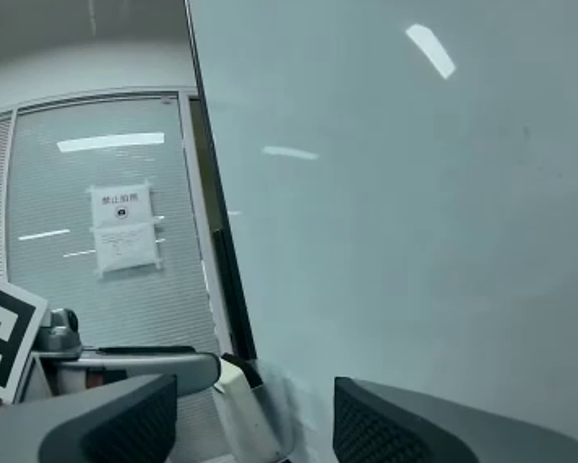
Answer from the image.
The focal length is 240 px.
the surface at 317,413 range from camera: 7.3 in
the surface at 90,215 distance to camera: 40.0 in
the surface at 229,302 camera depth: 11.8 in
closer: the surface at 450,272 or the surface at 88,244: the surface at 450,272
